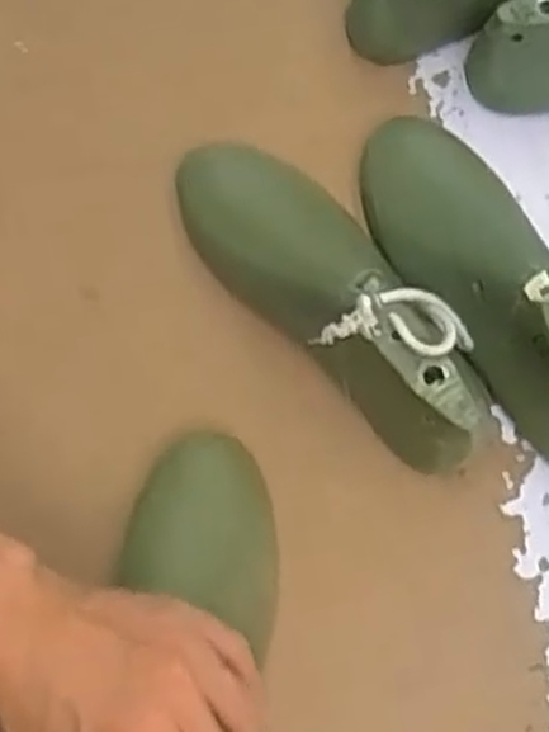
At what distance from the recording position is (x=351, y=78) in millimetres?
595

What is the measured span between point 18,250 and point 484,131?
0.29 m

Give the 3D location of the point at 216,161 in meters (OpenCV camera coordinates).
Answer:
(-0.033, -0.118, 0.551)

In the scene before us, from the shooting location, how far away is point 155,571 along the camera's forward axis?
49.8 centimetres

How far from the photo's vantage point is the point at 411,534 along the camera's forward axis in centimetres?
52.5

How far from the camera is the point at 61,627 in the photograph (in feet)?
1.36

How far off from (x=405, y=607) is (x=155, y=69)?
0.36m

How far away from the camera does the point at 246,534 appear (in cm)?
49.7

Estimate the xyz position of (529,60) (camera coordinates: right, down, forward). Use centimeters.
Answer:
(15.0, -18.0, 54.6)

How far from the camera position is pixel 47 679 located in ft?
1.32

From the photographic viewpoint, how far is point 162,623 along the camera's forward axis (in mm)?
429

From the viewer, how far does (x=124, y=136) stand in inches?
23.93

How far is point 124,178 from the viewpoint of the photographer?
602 millimetres

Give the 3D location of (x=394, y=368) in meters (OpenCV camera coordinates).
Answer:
(0.060, 0.001, 0.473)

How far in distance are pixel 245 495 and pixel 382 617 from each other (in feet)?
0.33
